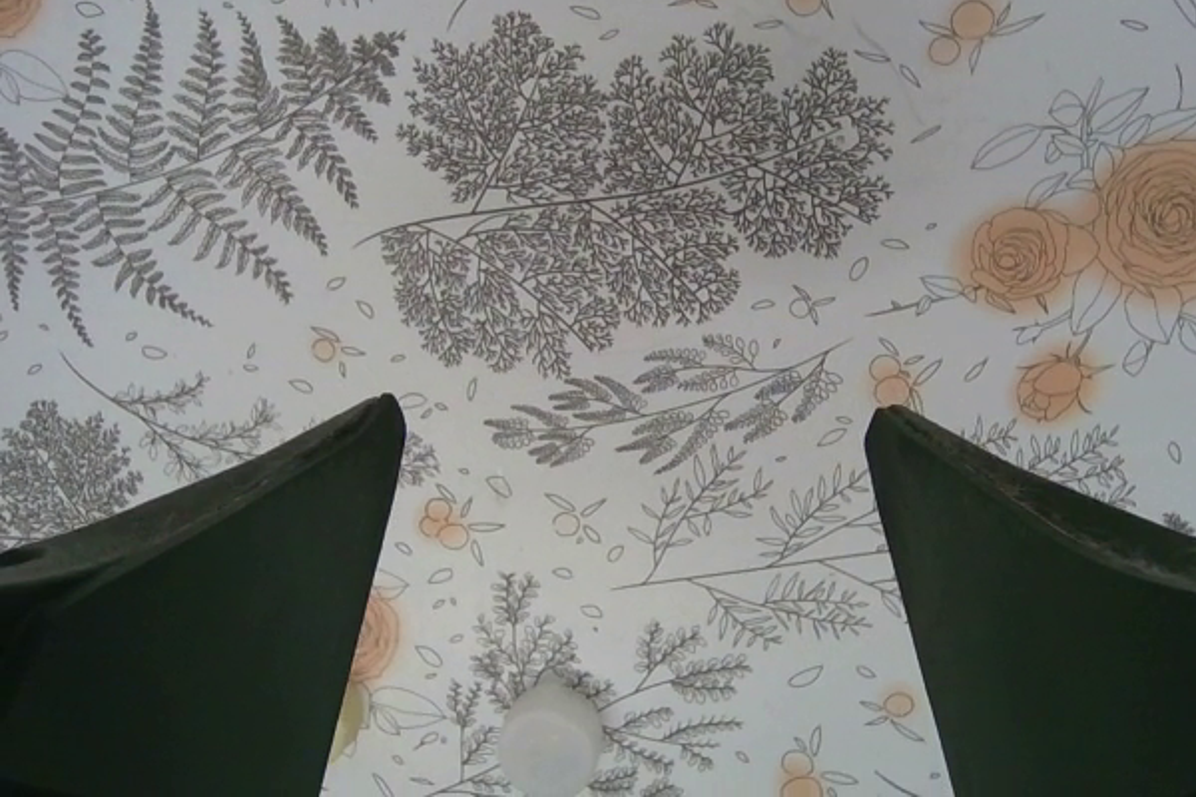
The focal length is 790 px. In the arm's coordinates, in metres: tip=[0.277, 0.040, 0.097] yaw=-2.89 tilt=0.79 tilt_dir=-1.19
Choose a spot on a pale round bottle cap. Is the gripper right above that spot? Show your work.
Pale round bottle cap: pixel (551, 736)
Spot straight below the gripper: (674, 356)
Gap right in the image ≈ -0.035 m
Gap up in the image ≈ -0.117 m
Image right, in the arm's axes = (cos(yaw), sin(yaw)) = (cos(-2.89), sin(-2.89)) = (-0.969, -0.249)
Image up, in the arm's axes = (-sin(yaw), cos(yaw)) = (0.249, -0.969)
Move = gap right × image right + gap up × image up = -0.035 × (-0.969, -0.249) + (-0.117) × (0.249, -0.969) = (0.005, 0.122) m
New position = tip + move = (0.277, 0.040) + (0.005, 0.122) = (0.282, 0.162) m
Distance to move = √(0.005² + 0.122²) = 0.122 m
Lined up (within 0.02 m)? 0.122 ≥ 0.02, so no
